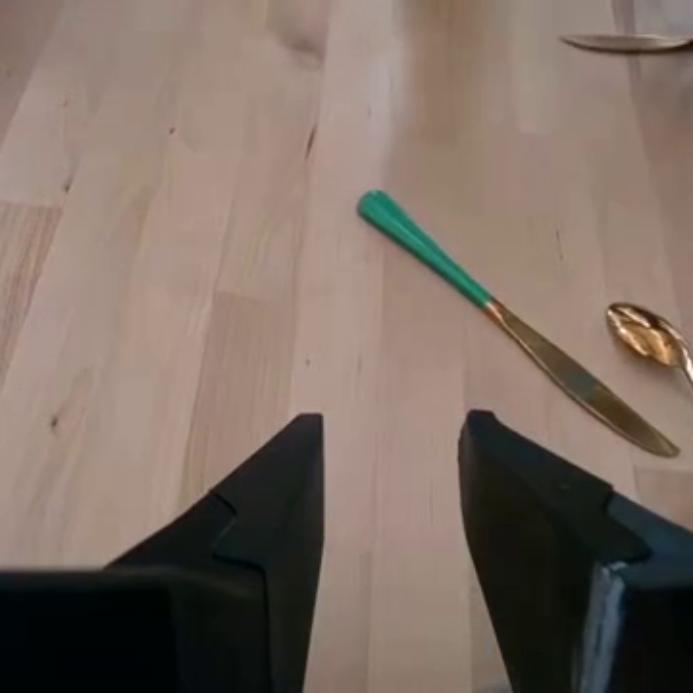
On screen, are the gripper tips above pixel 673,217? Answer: no
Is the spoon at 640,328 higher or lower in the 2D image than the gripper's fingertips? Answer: higher
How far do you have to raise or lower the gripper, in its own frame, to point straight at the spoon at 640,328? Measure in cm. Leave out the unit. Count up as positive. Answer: -6.5
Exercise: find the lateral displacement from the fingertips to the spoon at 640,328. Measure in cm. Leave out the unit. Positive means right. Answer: 16.8
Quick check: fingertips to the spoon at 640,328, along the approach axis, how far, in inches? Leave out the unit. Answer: 10.0
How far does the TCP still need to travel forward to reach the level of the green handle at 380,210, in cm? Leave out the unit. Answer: 29.4
